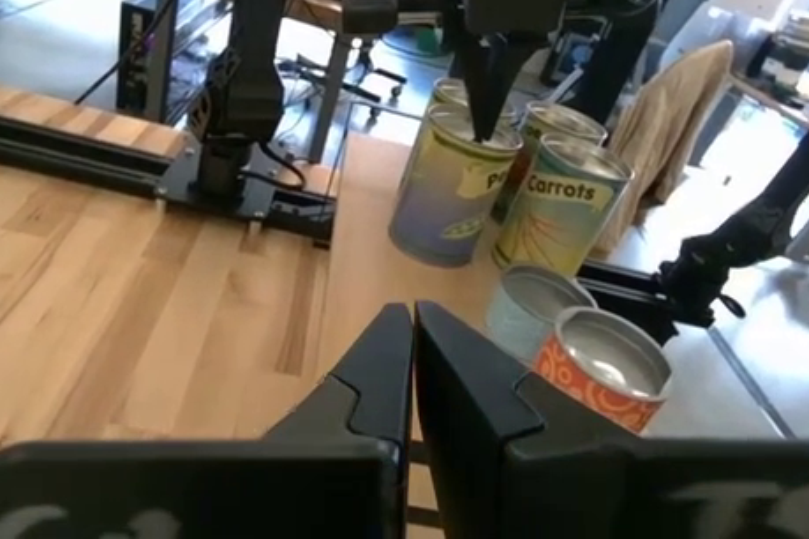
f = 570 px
* **length of the small can near (460, 168) (centimetres):** 9.4
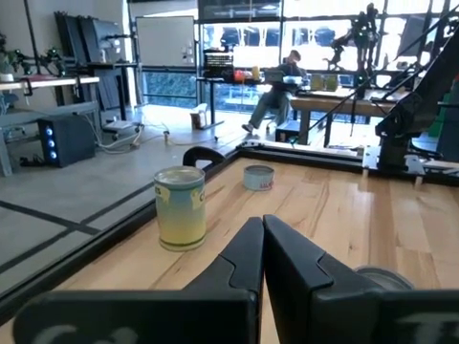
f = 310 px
* **length of the can near (179, 181) (centimetres):** 11.4
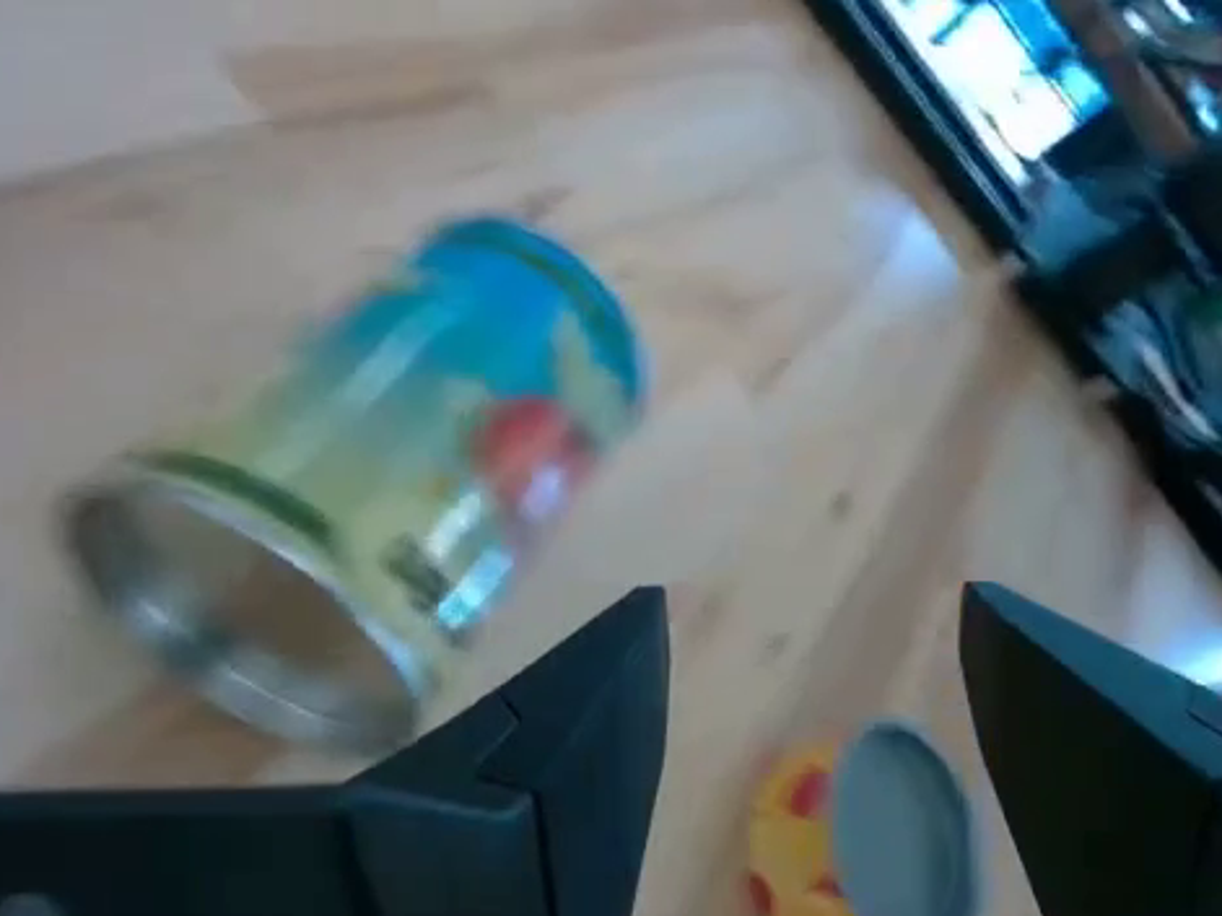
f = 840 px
* **length of the tall tomato can near (299, 541) (centimetres):** 11.5
